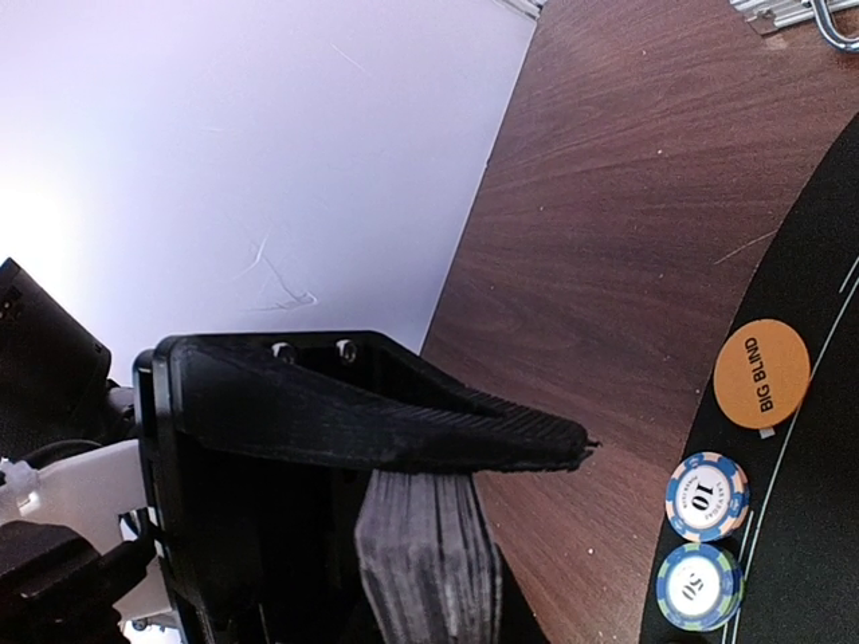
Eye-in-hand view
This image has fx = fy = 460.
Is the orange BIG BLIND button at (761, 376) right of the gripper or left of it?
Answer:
Right, no doubt.
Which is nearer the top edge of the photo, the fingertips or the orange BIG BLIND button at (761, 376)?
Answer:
The orange BIG BLIND button at (761, 376) is nearer the top of the photo than the fingertips.
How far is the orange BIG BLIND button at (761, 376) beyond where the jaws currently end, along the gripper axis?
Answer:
Around 0.076 metres forward.
